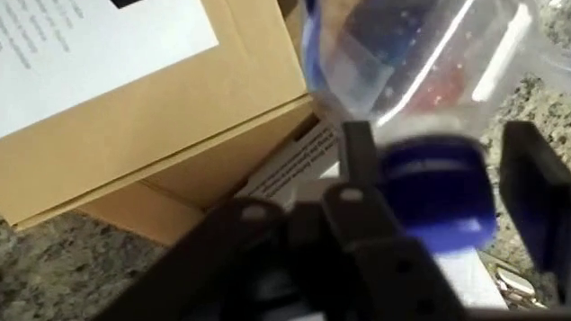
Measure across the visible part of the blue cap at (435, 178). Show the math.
Real span ≈ 2.8 cm
Opposite edges: (429, 136), (446, 253)
Apparent span = √((446 - 429)² + (253 - 136)²) = 118 px
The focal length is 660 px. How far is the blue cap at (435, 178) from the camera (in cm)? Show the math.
Distance from the camera = focal length · real span / apparent span = 660 · 2.8 / 118 = 15.7 cm
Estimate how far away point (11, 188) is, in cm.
30.6
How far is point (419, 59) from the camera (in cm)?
16.0
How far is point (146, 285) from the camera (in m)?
0.10
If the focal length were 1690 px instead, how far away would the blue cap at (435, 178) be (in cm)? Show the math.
Distance from the camera = focal length · real span / apparent span = 1690 · 2.8 / 118 = 40.1 cm
